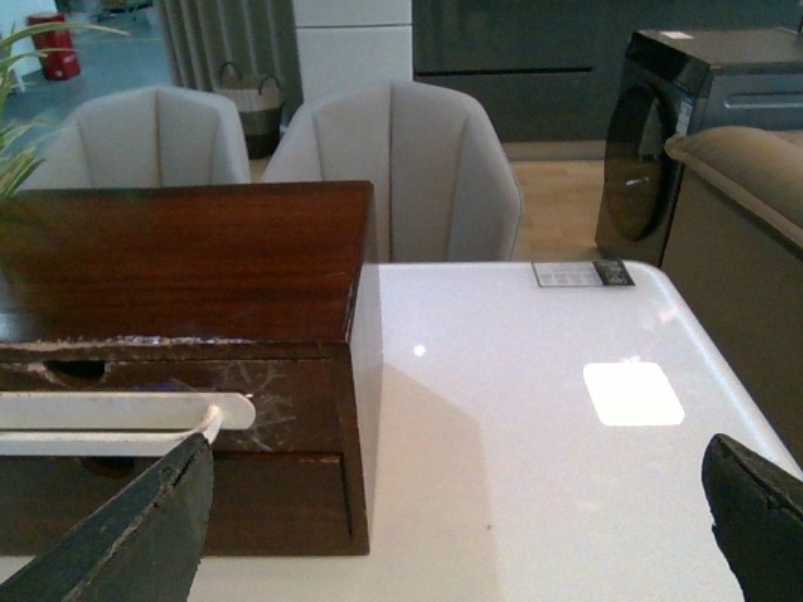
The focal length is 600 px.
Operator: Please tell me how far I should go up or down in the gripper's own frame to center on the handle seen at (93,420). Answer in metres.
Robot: 0.177 m down.
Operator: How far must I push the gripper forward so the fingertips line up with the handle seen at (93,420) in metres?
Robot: 0.221 m.
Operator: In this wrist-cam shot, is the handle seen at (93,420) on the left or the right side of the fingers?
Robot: Left.
